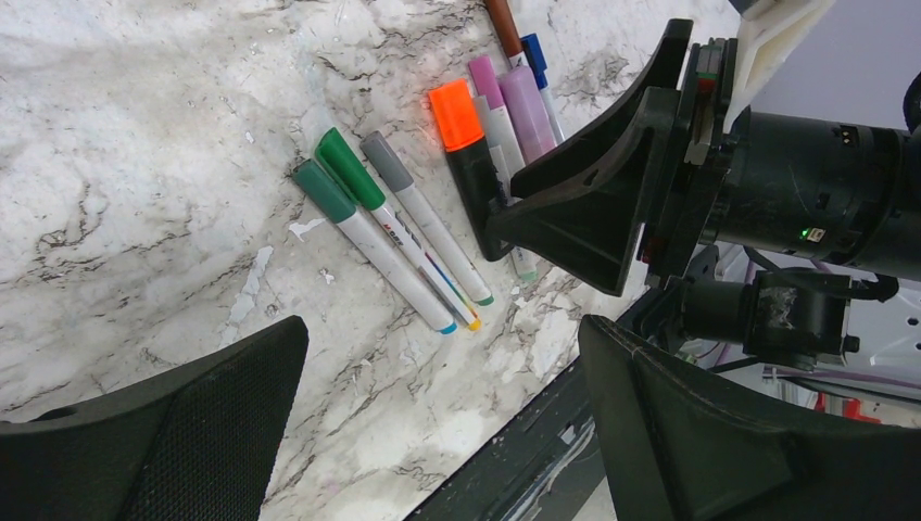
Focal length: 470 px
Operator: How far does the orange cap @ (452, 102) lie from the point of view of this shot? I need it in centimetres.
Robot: 25.4 centimetres
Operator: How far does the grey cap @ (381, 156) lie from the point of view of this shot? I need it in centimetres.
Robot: 23.2 centimetres
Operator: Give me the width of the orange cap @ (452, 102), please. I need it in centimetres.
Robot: 2.3 centimetres
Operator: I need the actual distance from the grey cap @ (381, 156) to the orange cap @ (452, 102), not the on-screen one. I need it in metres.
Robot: 0.053 metres
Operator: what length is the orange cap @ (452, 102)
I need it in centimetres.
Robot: 3.4 centimetres
